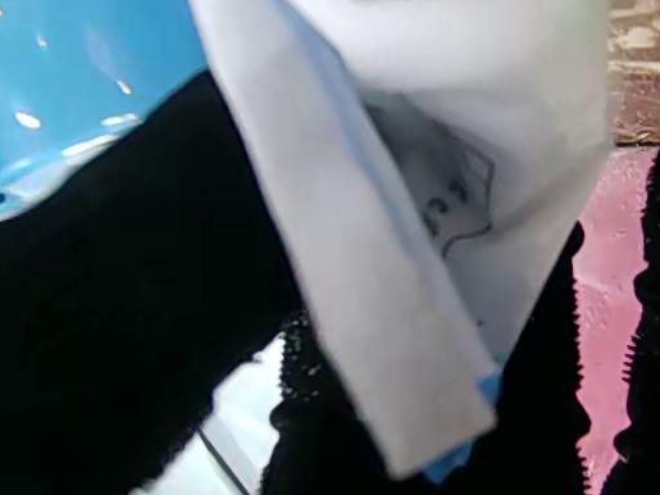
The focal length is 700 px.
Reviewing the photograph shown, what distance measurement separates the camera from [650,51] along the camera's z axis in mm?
143

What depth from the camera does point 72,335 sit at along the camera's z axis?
0.06 metres

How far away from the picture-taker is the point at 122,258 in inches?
2.60

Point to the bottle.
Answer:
(609, 290)

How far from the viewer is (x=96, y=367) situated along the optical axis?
6.3 centimetres

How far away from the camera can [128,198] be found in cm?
6.8

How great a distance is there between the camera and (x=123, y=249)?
0.07 metres

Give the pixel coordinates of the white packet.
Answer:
[397, 72]

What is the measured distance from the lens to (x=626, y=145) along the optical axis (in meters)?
0.21
